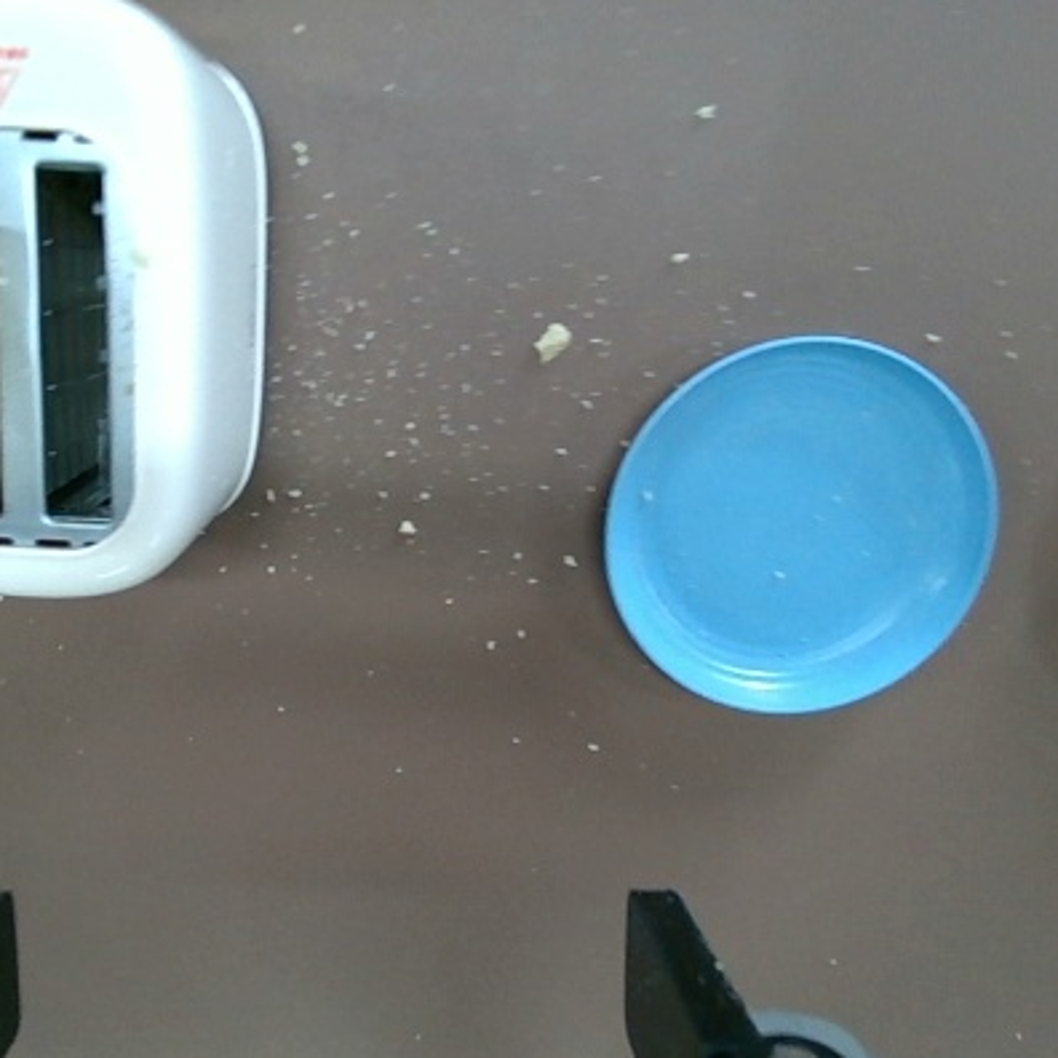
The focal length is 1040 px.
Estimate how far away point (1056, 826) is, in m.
0.58
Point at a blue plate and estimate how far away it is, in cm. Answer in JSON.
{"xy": [805, 498], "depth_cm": 53.4}
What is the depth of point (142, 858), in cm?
60.0
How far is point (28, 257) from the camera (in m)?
0.37
